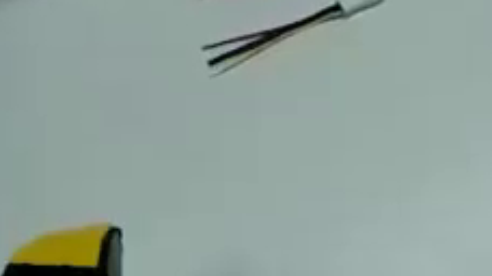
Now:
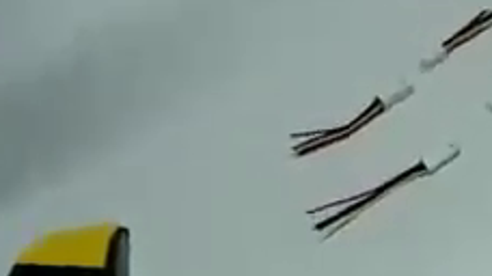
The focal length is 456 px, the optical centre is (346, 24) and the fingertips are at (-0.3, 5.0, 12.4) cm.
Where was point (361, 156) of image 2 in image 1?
out of view
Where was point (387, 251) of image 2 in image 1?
[286, 89]
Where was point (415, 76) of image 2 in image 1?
out of view
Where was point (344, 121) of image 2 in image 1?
out of view
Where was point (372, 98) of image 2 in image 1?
out of view
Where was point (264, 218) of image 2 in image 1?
[159, 54]
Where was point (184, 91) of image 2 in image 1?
out of view
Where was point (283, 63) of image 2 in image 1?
out of view
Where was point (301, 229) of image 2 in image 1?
[194, 63]
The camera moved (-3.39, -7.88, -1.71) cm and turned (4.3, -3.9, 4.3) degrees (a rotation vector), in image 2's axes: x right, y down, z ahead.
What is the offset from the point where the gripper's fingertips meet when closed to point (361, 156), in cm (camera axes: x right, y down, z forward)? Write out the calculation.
Match in image 1: out of view, so can't triangulate
Depth ≈ 28.4 cm
Right of the camera ≈ 0.9 cm
Down from the camera ≈ 8.5 cm
From the fingertips = (right, down, depth) - fingertips = (0.9, 8.5, 28.4) - (-0.3, 5.0, 12.4) = (1.2, 3.5, 16.0) cm
If I closed now, would that point be between the fingertips? no
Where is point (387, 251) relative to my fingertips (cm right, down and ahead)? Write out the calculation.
Match in image 1: (286, 89)
Lens distortion: too large to triangulate
Depth ≈ 23.5 cm
Right of the camera ≈ 2.3 cm
Down from the camera ≈ 12.9 cm
From the fingertips = (right, down, depth) - fingertips = (2.3, 12.9, 23.5) - (-0.3, 5.0, 12.4) = (2.6, 7.9, 11.1) cm
If I closed now, would that point be between the fingertips? no
